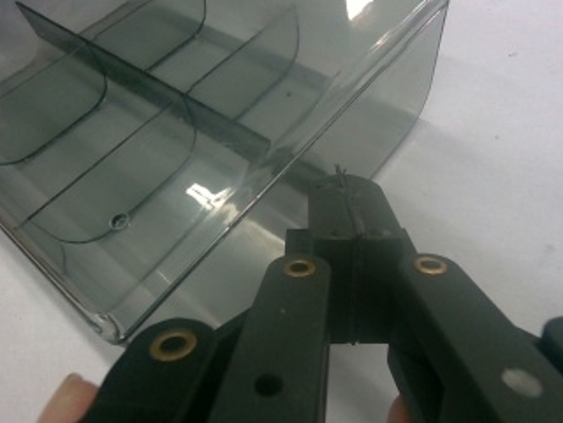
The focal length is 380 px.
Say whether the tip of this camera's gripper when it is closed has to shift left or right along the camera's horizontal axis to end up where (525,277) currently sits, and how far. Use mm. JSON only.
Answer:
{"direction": "right", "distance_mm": 53}

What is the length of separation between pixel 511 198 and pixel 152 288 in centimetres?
11.5

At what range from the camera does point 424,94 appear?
0.483 feet

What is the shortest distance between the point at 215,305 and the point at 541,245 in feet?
0.320

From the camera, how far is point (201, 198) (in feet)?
0.427

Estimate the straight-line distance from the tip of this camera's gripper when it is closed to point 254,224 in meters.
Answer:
0.027

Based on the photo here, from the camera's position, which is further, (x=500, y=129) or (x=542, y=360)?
(x=500, y=129)

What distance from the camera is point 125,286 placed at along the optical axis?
0.368 ft

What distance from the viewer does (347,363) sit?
0.334 feet

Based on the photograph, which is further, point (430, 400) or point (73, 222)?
point (73, 222)

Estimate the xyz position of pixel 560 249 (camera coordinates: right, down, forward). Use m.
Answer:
(0.084, 0.011, 0.108)

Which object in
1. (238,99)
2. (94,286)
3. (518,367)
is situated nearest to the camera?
(518,367)

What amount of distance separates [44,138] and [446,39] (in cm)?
18.2

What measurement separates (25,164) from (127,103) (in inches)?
1.89

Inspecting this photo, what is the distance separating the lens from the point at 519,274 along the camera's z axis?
0.106 metres

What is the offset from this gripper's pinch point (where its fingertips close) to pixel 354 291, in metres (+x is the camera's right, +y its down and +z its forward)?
(-0.003, 0.010, -0.034)

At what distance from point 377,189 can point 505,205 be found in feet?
0.174

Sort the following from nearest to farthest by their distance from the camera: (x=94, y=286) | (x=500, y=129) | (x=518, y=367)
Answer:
(x=518, y=367) < (x=94, y=286) < (x=500, y=129)

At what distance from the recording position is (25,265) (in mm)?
135

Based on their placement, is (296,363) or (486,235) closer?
(296,363)

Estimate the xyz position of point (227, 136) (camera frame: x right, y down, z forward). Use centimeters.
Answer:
(-2.0, -2.9, 15.1)

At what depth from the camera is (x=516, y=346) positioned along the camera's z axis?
0.162 feet

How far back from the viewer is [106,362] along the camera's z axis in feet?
0.368

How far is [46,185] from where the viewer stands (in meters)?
0.152

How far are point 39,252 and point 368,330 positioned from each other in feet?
0.370

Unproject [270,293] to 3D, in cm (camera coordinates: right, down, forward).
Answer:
(-0.2, 1.4, 6.5)

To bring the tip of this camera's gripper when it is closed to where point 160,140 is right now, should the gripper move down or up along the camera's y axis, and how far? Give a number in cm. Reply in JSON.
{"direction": "up", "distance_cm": 3.5}
